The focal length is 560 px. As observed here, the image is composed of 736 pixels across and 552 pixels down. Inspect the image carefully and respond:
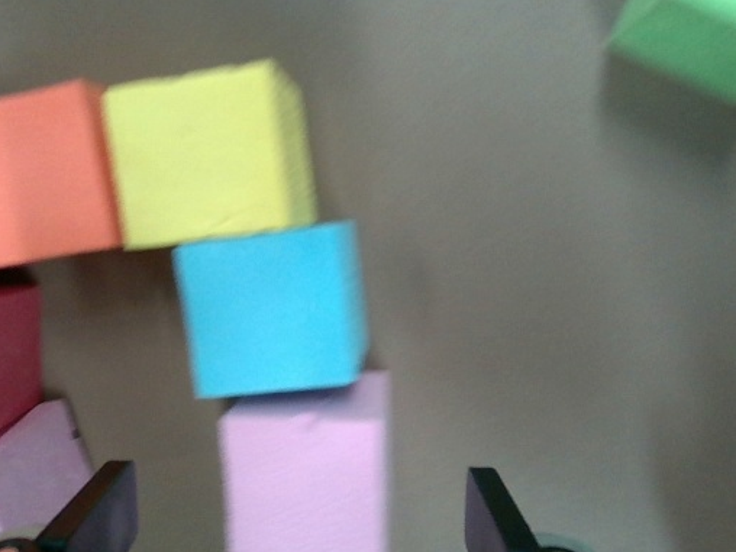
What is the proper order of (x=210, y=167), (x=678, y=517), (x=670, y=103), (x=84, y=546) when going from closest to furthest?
(x=84, y=546) < (x=210, y=167) < (x=670, y=103) < (x=678, y=517)

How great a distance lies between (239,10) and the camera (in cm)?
24.7

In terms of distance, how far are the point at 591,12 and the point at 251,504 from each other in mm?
240

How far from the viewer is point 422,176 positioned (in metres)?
0.251

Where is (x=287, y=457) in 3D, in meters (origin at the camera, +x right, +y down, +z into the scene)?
(-0.029, 0.065, 0.200)

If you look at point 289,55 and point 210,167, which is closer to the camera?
point 210,167

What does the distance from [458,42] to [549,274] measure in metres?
0.108

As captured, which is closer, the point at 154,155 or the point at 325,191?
the point at 154,155

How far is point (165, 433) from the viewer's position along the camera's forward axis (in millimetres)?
272

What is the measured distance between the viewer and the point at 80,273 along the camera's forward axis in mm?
265

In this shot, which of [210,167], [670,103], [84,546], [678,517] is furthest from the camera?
[678,517]

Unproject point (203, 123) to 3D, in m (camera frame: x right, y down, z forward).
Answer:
(-0.058, -0.054, 0.197)

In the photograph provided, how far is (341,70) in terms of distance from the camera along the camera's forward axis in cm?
24.8

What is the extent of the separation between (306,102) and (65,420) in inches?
7.63

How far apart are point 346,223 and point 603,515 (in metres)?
0.180

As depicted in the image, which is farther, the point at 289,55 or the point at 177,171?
the point at 289,55

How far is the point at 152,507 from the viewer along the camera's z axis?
277 mm

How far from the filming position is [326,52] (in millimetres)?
247

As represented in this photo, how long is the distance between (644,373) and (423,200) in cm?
12.5

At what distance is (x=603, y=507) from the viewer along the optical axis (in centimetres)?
26.4

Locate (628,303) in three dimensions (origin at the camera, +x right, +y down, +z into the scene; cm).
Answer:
(11.4, 1.2, 25.2)

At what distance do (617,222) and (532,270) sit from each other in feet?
0.135

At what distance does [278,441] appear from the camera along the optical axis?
200mm
